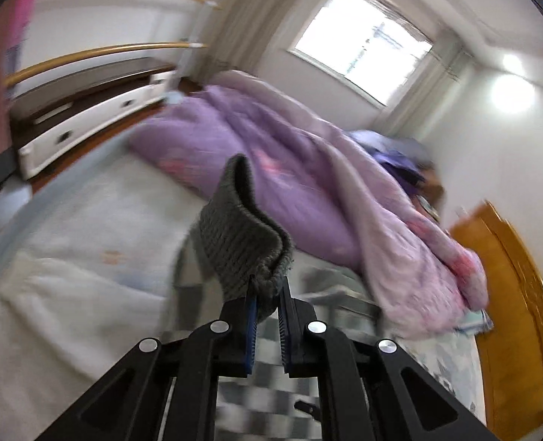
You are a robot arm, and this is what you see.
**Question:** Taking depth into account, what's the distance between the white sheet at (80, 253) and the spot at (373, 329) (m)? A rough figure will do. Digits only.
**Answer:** 0.66

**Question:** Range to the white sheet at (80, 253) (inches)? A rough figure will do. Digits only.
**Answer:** 12

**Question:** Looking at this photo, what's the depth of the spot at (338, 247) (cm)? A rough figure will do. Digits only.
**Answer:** 62

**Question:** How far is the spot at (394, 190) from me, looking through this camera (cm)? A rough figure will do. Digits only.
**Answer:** 92

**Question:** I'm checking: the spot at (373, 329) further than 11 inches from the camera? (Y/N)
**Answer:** Y.

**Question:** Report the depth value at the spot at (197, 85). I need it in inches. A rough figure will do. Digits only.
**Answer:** 93

